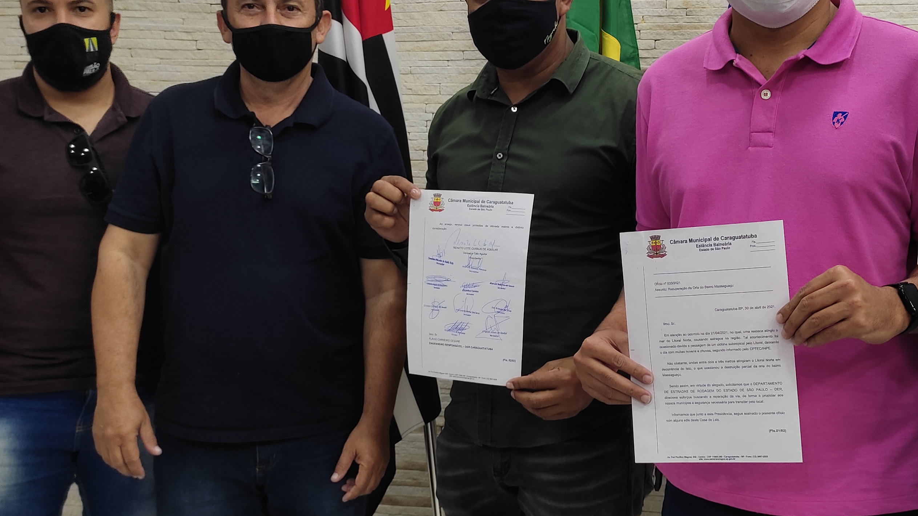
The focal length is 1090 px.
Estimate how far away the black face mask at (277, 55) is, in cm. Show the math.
Edges: (232, 50), (313, 47)
True size ≈ 13.6 cm
Size in the image = sqrt((313 - 232)^2 + (50 - 47)^2) = 81 px
Distance from the camera = focal length * true size / size in the image = 1090 * 13.6 / 81 = 183.0 cm
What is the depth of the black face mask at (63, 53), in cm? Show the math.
Edges: (26, 44), (112, 44)
True size ≈ 15.6 cm
Size in the image = 112 - 26 = 86 px
Distance from the camera = focal length * true size / size in the image = 1090 * 15.6 / 86 = 197.7 cm
